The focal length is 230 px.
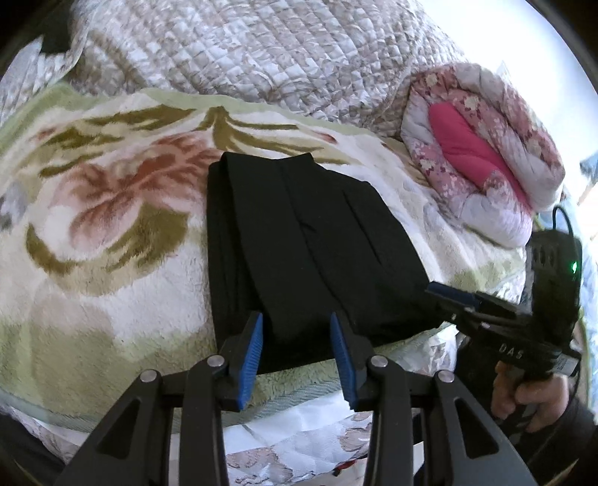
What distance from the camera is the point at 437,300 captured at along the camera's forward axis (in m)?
0.159

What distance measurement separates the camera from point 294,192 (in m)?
0.199

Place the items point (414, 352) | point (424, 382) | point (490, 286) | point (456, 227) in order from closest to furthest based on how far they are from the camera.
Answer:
point (424, 382) → point (414, 352) → point (490, 286) → point (456, 227)

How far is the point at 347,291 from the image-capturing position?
15.8cm

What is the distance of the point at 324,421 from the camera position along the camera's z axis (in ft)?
0.440

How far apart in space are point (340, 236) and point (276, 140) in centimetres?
21.3

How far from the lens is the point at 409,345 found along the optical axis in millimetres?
193

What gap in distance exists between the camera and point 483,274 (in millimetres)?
316

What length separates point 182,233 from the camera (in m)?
0.165

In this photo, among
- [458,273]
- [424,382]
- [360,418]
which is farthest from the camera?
[458,273]

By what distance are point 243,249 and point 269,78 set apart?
16.59 inches

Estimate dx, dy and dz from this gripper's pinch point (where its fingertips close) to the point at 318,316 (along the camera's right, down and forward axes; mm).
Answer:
(14, 1, 4)

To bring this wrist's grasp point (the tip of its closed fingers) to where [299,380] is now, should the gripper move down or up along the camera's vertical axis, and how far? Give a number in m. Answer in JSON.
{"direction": "down", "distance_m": 0.047}

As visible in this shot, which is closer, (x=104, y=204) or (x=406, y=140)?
(x=104, y=204)

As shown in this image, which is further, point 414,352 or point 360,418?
point 414,352

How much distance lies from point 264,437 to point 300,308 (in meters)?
0.092

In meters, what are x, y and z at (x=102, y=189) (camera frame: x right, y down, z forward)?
(-0.200, -0.070, 0.168)

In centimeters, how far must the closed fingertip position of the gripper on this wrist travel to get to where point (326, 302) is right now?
2.4

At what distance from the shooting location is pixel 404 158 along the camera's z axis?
0.492 metres

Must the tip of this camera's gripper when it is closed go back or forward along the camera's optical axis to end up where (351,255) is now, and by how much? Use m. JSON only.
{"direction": "forward", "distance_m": 0.049}

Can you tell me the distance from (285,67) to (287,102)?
0.283 feet

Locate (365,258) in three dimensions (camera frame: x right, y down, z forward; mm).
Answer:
(58, 1, 184)

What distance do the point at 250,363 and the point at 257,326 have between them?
2.5cm

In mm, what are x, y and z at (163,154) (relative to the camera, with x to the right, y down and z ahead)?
(-148, -115, 209)

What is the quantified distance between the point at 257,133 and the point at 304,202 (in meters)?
0.198

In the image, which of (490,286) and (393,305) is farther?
(490,286)

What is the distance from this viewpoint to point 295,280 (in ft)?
0.474
